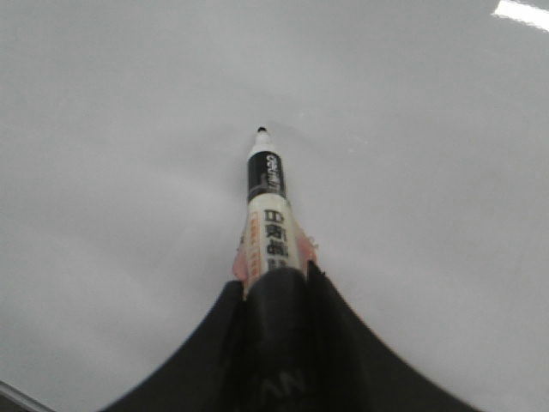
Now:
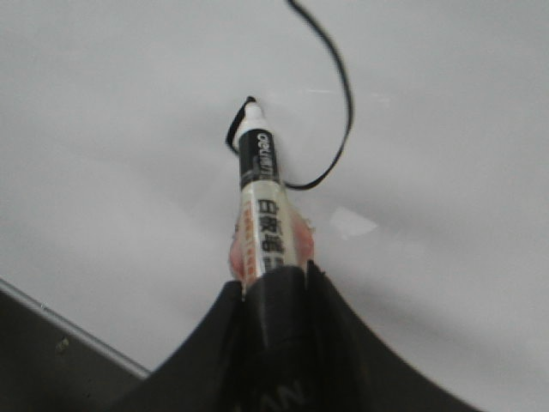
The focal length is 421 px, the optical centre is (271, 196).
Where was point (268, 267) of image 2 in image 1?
moved
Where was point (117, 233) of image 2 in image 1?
[84, 306]
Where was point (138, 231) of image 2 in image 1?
[104, 304]
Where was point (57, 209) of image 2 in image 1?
[31, 286]
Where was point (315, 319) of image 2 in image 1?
on the gripper
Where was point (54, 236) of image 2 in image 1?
[25, 312]
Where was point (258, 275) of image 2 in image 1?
moved
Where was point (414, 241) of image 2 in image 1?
hidden
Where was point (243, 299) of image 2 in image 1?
on the gripper
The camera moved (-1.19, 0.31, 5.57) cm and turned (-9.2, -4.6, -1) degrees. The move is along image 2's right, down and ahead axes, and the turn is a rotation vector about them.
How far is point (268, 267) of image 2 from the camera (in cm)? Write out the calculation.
Same point in image 1: it moved, so can't triangulate
Depth by eye ≈ 11.6 cm
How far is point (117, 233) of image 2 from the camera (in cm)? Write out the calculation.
Same point in image 1: (84, 306)
Lens distortion: small
Without the rotation = (84, 306) rotated by (9.2, 4.6, 1) degrees = (126, 231)
Parallax in x = 126 − 117 = 9 px, too small to triangulate
Depth by eye ≈ 27.4 cm
